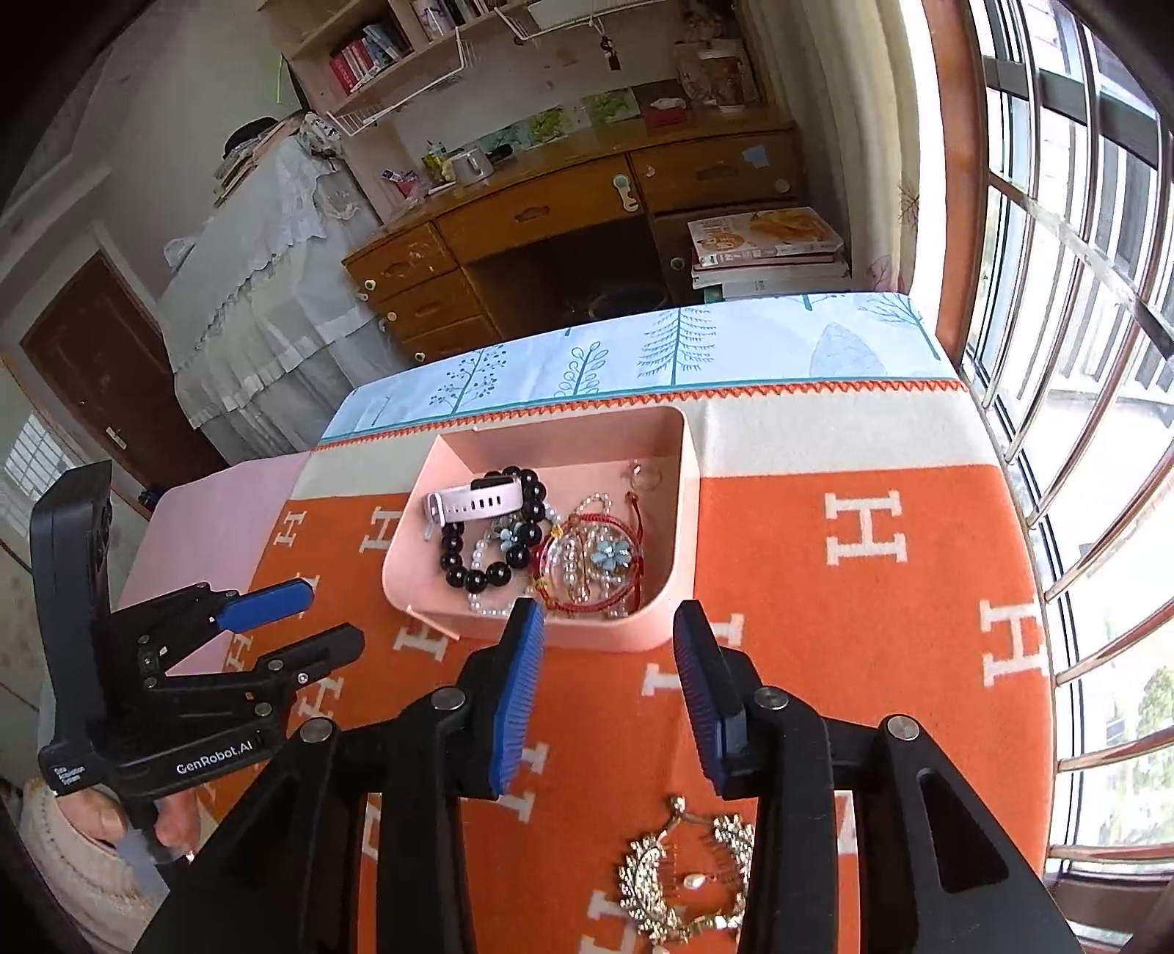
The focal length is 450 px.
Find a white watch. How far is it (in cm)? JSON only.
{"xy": [478, 503], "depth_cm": 24.3}
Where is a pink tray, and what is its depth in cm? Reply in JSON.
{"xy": [687, 514], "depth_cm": 21.9}
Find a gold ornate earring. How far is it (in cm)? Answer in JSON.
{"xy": [687, 878], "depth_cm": 14.5}
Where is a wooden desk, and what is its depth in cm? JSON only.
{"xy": [573, 213], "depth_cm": 83.8}
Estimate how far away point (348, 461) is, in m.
0.422
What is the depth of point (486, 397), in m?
0.396
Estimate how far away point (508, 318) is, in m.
1.177
